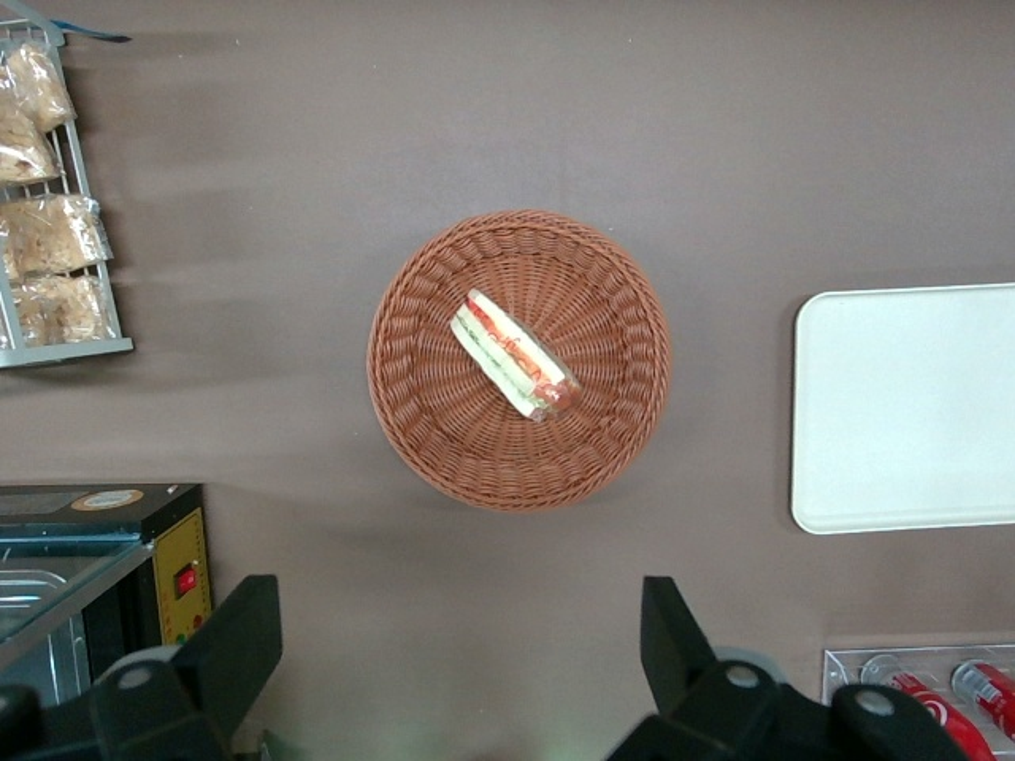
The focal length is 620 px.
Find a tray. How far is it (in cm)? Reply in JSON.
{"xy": [904, 395], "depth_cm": 63.0}
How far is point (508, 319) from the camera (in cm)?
56.0
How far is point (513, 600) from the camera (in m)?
0.659
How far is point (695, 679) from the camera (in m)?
0.106
